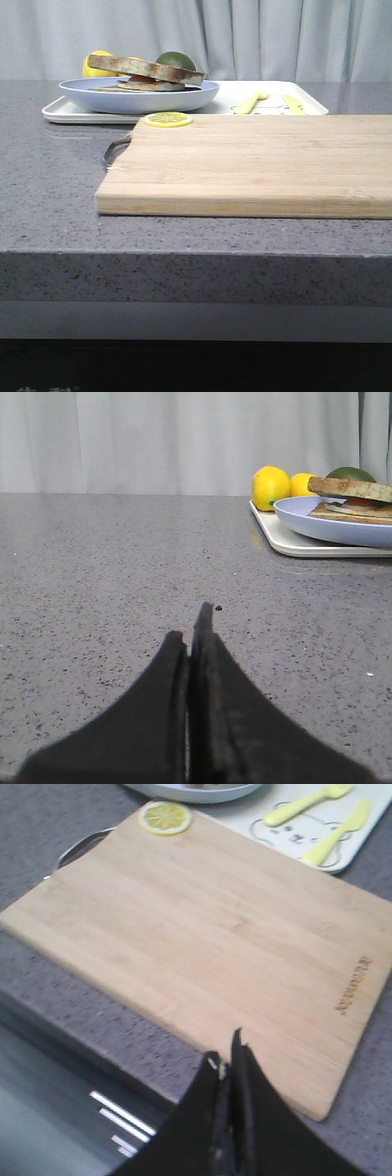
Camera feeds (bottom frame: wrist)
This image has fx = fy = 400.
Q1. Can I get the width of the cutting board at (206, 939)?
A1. Approx. 32.5 centimeters

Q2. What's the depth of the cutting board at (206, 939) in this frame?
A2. Approx. 37.0 centimeters

